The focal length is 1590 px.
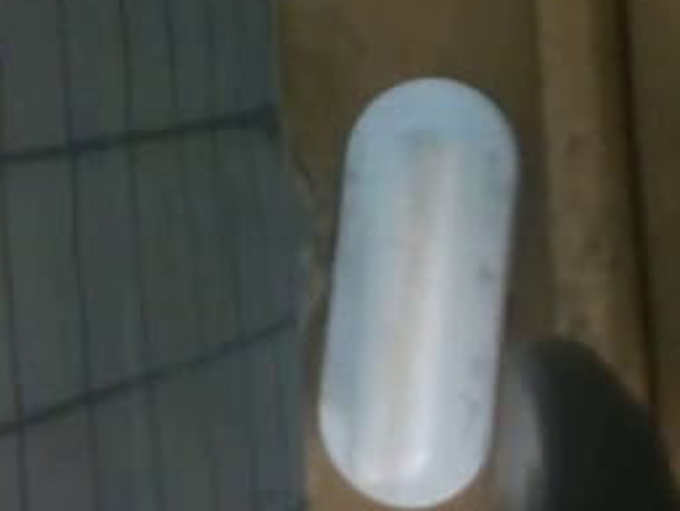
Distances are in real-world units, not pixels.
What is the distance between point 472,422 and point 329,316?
1.6cm

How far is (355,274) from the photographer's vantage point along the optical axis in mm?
151

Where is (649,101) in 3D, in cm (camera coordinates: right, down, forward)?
(2.6, -1.3, 14.2)

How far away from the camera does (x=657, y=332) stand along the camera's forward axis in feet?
0.473

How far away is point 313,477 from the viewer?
6.23 inches

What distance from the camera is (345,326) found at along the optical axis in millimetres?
152

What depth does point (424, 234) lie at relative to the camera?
0.147 m

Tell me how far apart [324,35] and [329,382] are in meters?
0.033

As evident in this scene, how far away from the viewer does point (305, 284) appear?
0.156 m

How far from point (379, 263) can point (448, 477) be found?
0.068 ft

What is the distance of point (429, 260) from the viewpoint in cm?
14.8

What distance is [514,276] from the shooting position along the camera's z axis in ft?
0.487

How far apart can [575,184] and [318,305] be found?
0.091 feet

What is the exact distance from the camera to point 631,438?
3.91 inches

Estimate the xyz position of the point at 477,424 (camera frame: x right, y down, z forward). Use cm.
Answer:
(1.2, 1.5, 15.1)

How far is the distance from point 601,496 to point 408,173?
0.196 ft

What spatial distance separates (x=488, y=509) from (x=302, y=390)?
2.0cm

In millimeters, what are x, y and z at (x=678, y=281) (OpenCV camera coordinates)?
(29, 2, 143)
